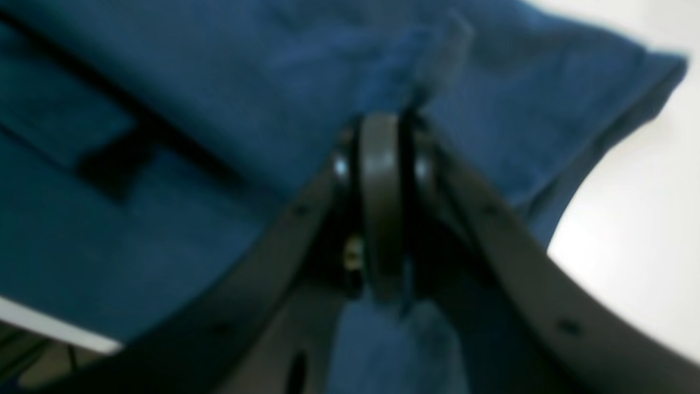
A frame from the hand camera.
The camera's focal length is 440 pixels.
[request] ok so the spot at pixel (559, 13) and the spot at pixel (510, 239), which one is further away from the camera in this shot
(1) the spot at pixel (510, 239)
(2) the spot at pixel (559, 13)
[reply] (2) the spot at pixel (559, 13)
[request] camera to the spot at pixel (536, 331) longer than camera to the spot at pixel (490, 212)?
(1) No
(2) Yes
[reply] (1) No
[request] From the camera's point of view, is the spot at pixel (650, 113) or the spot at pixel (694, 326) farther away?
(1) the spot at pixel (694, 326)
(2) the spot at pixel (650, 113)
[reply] (1) the spot at pixel (694, 326)
